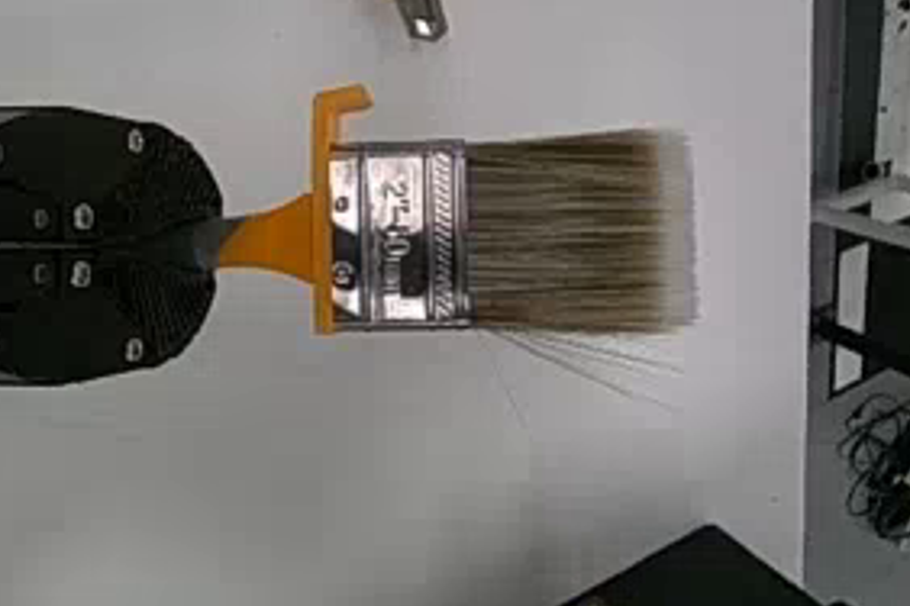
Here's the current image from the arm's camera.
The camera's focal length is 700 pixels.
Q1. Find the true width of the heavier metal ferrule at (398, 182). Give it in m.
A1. 0.033

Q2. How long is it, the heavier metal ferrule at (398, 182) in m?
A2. 0.046

